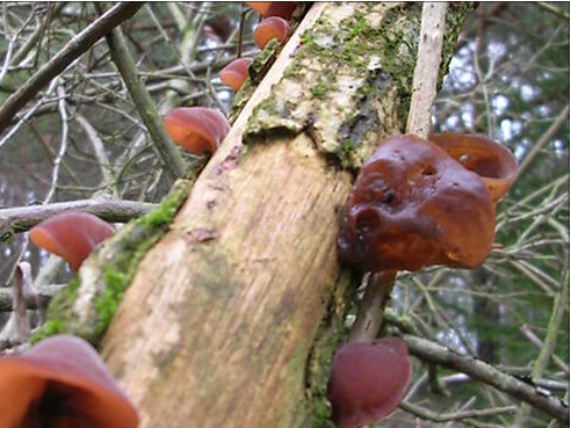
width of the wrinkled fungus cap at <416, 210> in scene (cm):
5.3
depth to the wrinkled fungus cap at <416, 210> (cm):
42.3
